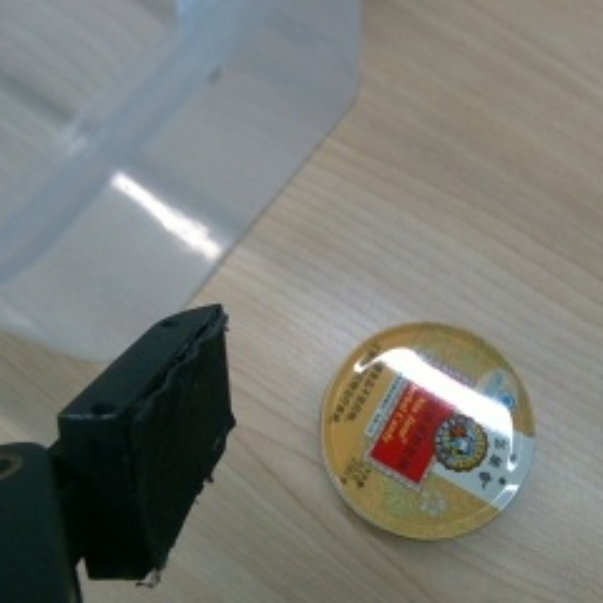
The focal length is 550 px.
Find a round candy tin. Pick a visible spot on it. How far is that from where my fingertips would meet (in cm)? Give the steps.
Where the fingertips would meet: pixel (421, 333), depth ≈ 11.2 cm
Round candy tin: pixel (425, 420), depth ≈ 17.7 cm
Ahead = object depth − fingertip depth = 17.7 − 11.2 = 6.5 cm
Right of the fingertips ≈ 0.7 cm
Down from the fingertips ≈ 3.2 cm
Straight-line distance = √(ahead² + right² + down²) = √(6.5² + 0.7² + 3.2²) = 7.3 cm
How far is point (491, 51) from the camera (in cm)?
25.3
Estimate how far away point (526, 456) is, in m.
0.174
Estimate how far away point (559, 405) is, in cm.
20.3
